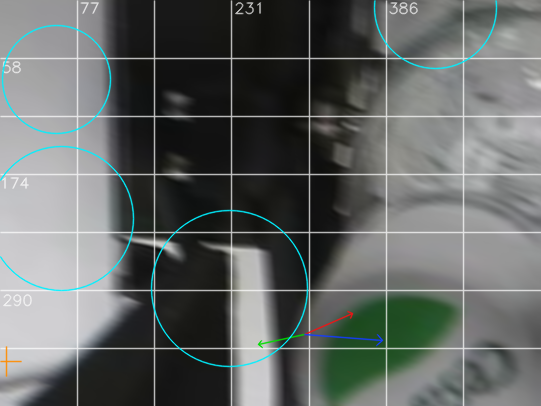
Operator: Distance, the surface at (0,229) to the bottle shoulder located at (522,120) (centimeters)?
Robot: Approx. 8.1 cm.
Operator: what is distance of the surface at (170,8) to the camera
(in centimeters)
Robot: Approx. 18.5 cm.
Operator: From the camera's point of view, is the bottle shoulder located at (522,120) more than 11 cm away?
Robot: Yes.
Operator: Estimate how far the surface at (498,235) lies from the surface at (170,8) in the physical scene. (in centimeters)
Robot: Approx. 9.3 cm.
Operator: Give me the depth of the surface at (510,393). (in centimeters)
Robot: Approx. 10.6 cm.
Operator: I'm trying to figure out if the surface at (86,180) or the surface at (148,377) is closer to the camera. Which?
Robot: The surface at (148,377).
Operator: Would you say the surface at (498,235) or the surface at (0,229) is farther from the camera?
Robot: The surface at (0,229).
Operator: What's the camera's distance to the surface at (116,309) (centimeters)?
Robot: Approx. 14.9 cm.
